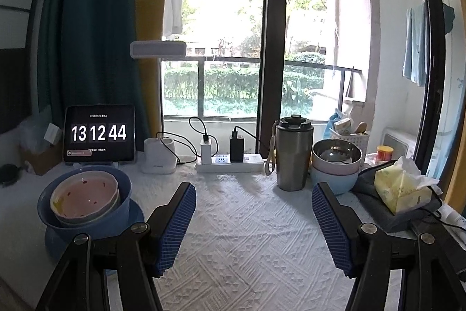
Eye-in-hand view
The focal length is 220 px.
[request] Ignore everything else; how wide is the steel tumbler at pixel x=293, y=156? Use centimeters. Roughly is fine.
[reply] roughly 8 cm
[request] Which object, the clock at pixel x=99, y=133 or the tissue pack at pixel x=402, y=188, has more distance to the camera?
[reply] the clock
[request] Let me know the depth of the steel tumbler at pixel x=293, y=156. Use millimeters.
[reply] roughly 471 mm
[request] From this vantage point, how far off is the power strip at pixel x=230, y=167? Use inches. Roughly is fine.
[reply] roughly 23 in
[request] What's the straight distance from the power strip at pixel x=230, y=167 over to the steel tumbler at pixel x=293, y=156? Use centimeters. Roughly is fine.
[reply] roughly 19 cm
